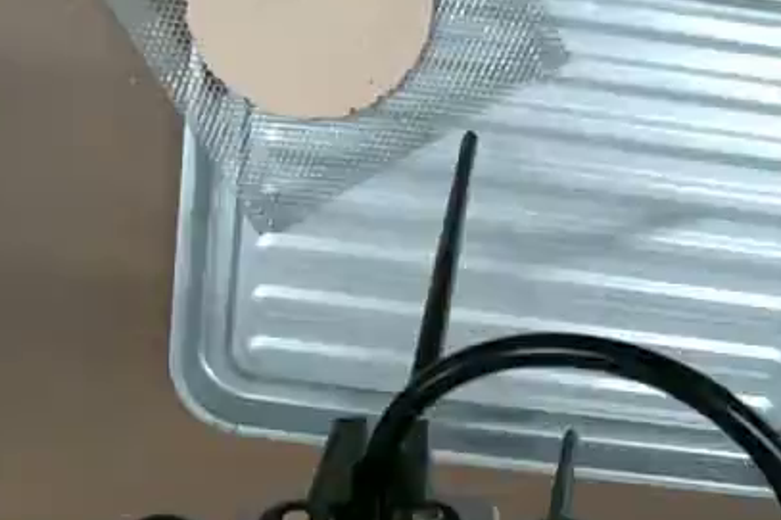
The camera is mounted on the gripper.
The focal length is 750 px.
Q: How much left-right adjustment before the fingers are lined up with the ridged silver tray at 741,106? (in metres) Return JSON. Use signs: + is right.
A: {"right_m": 0.120}
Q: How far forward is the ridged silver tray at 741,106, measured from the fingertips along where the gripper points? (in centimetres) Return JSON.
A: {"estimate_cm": 12.2}
